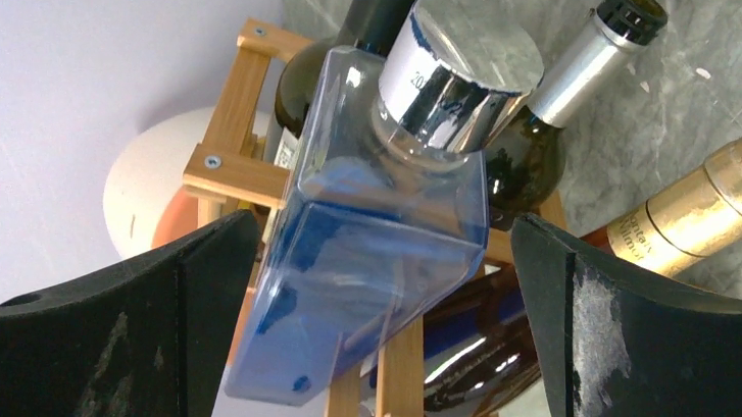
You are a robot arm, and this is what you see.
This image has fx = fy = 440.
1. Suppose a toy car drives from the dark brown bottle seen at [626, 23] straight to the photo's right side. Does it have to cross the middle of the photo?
no
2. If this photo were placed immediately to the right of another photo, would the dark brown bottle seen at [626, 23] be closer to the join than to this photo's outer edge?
no
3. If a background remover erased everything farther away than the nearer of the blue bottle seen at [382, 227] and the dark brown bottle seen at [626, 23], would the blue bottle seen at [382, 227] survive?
yes
